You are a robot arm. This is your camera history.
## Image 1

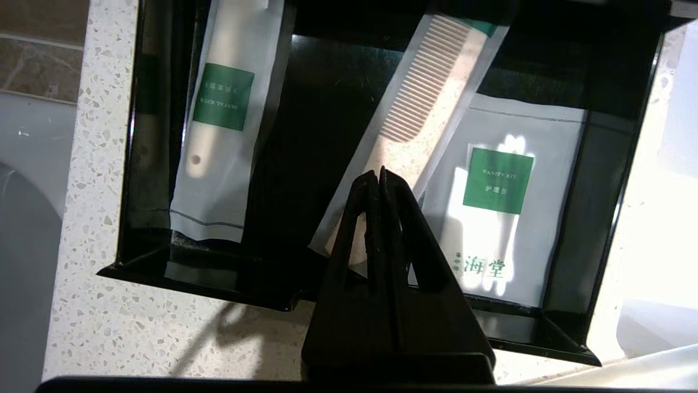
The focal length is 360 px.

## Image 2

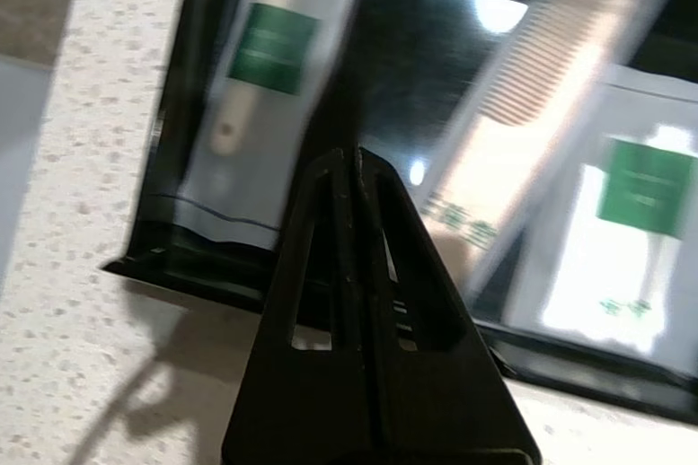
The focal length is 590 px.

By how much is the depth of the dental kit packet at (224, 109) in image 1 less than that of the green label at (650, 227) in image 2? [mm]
26 mm
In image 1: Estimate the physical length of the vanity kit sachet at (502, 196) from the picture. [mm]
97 mm
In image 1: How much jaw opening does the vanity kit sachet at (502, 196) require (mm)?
63 mm
